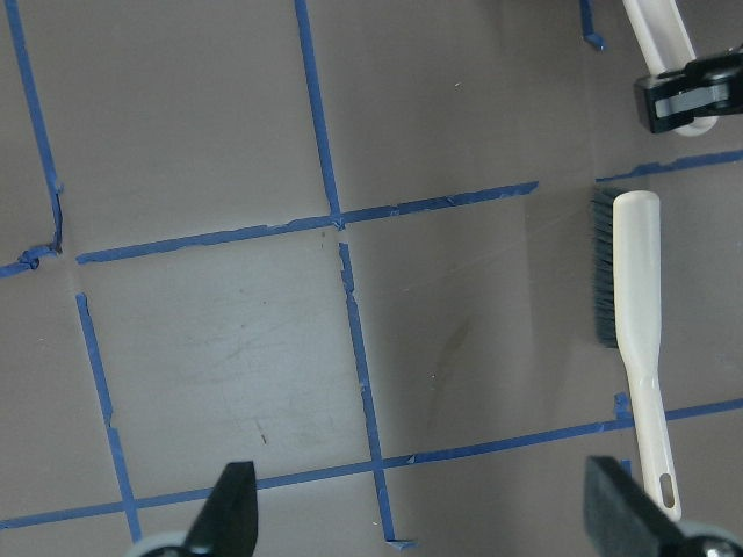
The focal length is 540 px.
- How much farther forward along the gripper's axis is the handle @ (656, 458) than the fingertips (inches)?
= 11.0
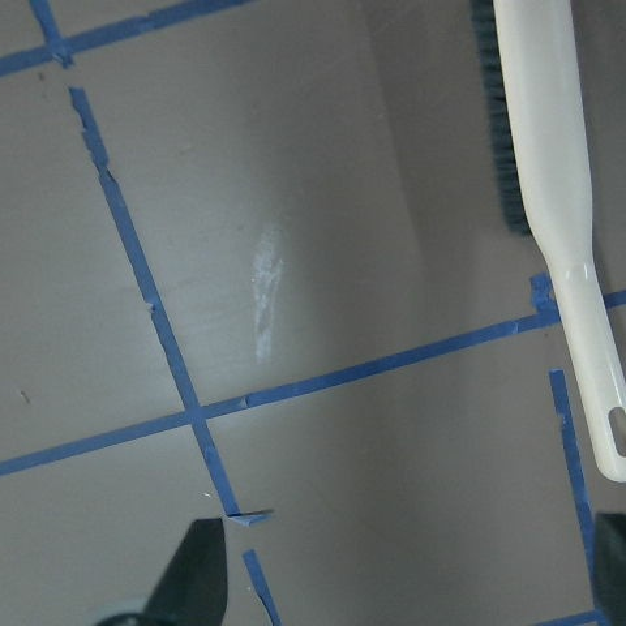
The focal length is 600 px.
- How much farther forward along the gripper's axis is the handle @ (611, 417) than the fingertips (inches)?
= 6.8
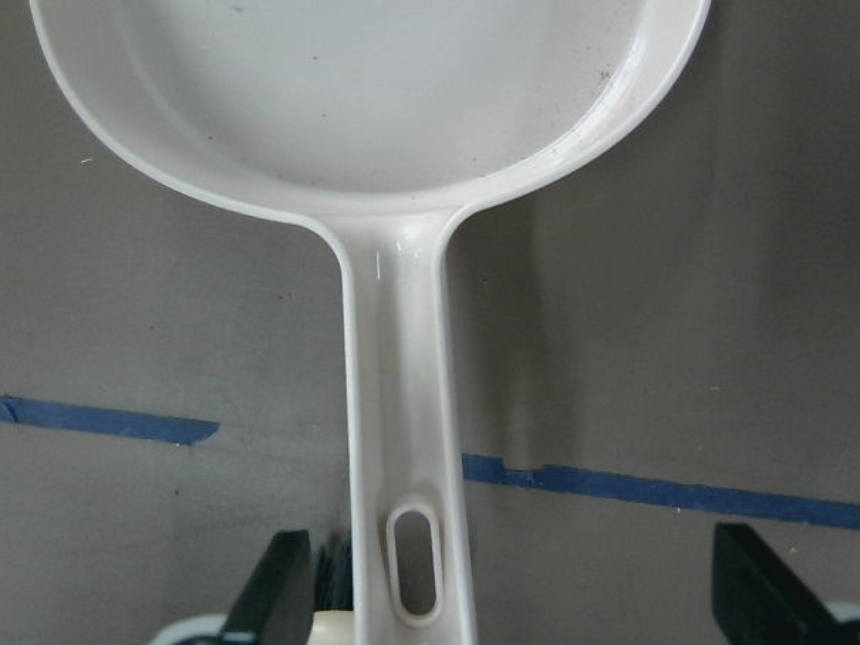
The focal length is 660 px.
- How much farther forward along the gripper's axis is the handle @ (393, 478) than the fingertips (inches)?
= 0.9
